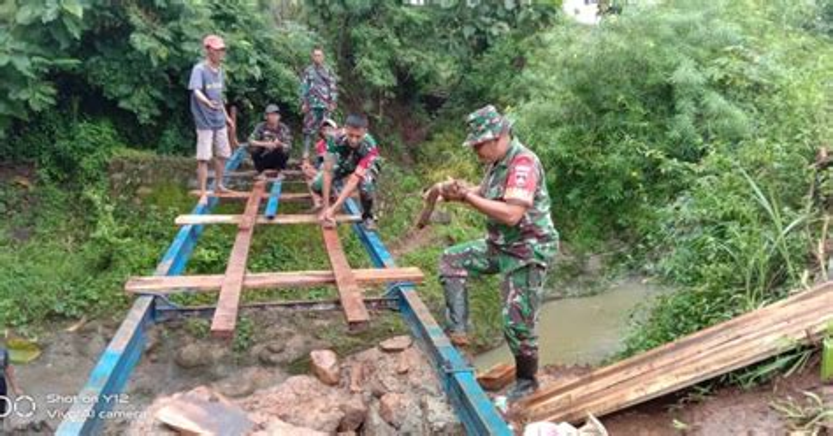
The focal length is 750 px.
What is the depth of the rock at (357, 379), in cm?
595.1
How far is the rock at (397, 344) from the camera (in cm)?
639.5
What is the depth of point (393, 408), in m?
5.29
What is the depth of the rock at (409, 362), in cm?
608.4
